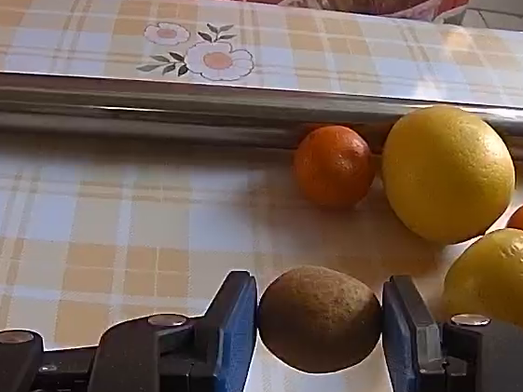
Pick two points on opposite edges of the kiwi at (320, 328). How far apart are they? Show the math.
Physical span ≈ 2.2 cm
Endpoints: (320, 266), (320, 373)
Apparent span = 373 − 266 = 107 px
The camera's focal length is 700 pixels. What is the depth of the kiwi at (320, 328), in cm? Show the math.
Distance from the camera = focal length × physical span / apparent span = 700 × 2.2 / 107 = 14.4 cm
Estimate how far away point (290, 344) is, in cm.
13.7
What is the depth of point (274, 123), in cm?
31.9
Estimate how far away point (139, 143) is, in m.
0.320
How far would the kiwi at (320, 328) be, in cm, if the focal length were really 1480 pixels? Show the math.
Distance from the camera = focal length × physical span / apparent span = 1480 × 2.2 / 107 = 30.4 cm
